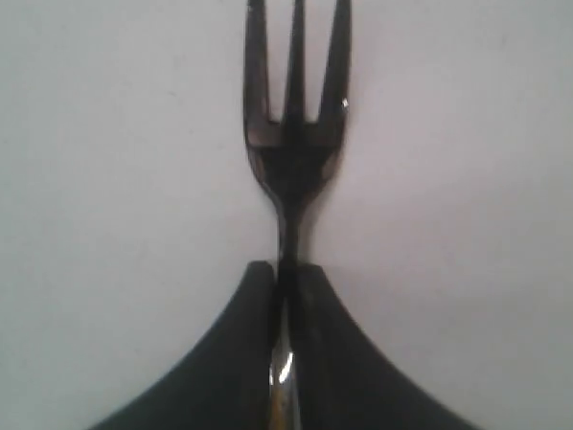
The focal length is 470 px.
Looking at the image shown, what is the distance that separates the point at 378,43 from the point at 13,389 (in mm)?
149

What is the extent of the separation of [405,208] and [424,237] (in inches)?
0.40

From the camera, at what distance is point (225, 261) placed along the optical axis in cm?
13.2

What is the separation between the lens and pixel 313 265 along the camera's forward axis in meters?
0.13

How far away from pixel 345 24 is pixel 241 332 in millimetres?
73

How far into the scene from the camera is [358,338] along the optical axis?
0.307 feet

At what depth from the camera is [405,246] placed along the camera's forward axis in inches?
5.02

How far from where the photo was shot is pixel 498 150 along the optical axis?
118mm

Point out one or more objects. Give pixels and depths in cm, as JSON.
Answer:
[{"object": "metal fork", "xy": [296, 145], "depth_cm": 11.6}]

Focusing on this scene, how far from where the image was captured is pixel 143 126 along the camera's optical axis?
0.12m

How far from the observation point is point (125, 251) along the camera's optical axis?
0.432 feet

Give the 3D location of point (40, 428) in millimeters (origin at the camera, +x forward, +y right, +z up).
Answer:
(156, -79, -69)

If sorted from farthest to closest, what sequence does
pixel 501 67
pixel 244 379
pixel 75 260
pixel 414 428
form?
pixel 75 260 > pixel 501 67 > pixel 244 379 > pixel 414 428

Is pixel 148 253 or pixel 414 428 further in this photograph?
pixel 148 253

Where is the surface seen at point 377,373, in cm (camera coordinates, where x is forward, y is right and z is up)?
(8.1, 1.5, -2.7)

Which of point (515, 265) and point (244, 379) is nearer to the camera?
point (244, 379)

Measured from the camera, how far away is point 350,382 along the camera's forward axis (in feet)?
0.26
